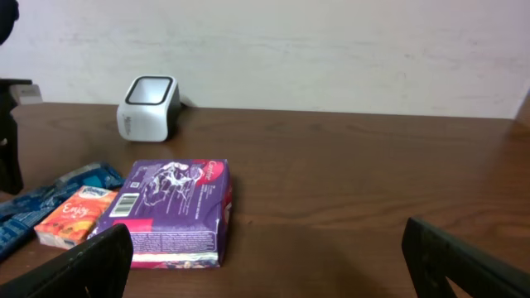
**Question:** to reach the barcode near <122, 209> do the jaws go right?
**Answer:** Nope

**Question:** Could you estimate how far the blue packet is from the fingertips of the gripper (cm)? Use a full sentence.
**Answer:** The gap between the jaw tips and the blue packet is about 33.2 centimeters.

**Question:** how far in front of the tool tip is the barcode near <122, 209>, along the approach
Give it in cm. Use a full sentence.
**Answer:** In the pointing direction, the distance still to close between the jaws and the barcode near <122, 209> is 13.7 centimeters.

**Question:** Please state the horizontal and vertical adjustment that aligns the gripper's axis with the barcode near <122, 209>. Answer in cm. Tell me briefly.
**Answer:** Move 13.7 centimeters to the left and 9.1 centimeters down.

